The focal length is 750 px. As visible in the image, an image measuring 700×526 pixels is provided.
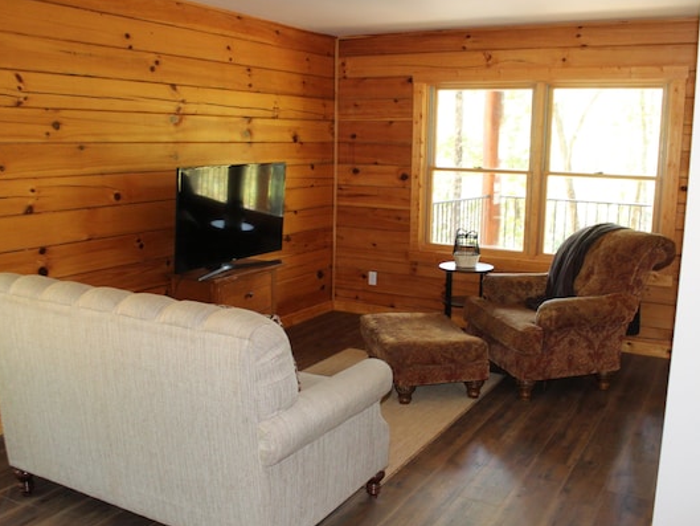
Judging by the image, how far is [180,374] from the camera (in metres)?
2.53

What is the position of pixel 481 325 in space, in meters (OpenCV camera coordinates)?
(0.84, 0.40, 4.82)

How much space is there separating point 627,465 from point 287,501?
1.81 meters

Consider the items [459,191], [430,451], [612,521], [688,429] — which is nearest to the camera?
[688,429]

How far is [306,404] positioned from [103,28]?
2688mm

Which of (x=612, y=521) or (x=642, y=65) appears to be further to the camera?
(x=642, y=65)

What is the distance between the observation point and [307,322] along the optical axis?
244 inches

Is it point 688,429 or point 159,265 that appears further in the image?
point 159,265

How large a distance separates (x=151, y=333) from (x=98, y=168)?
6.56 feet

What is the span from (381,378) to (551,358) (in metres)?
1.79

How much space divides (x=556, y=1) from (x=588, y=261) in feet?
5.28

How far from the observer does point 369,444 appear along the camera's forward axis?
120 inches

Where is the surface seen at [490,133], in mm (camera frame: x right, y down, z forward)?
(1095, -1012, 5879)

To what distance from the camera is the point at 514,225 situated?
585cm

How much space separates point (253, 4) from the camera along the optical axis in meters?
4.86

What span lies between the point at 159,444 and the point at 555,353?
8.40ft

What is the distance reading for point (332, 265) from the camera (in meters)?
6.61

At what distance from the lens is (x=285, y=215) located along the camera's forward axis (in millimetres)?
5925

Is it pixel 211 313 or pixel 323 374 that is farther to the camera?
pixel 323 374

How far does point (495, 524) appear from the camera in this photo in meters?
3.02

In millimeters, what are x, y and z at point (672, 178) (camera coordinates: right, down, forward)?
(2215, -581, 5160)

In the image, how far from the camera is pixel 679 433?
2.09m

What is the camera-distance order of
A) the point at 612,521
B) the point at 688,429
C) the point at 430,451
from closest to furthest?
the point at 688,429 → the point at 612,521 → the point at 430,451
